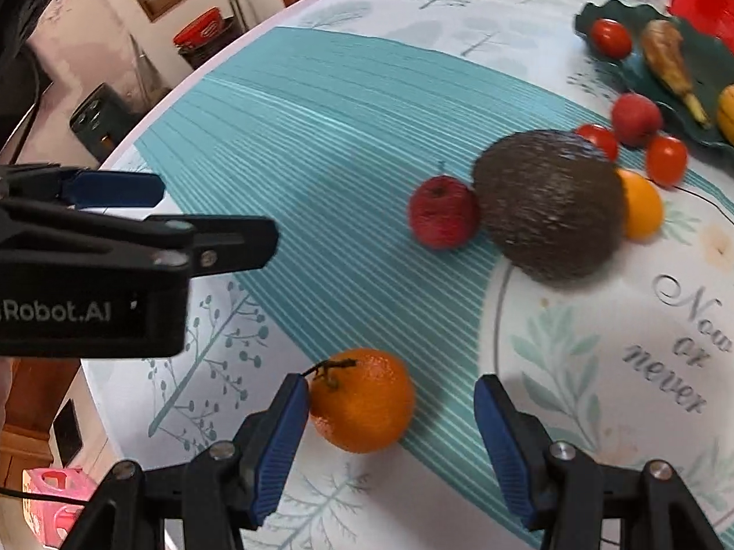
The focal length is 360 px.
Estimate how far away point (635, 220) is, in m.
0.133
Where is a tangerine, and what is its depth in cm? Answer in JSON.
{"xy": [364, 400], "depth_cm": 11.8}
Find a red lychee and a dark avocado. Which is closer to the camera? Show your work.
Red lychee: at (441, 213), depth ≈ 14.7 cm
Dark avocado: at (553, 205), depth ≈ 11.1 cm
Compare the depths: 11.1 < 14.7
Answer: dark avocado
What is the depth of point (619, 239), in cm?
11.5
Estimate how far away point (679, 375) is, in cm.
11.9
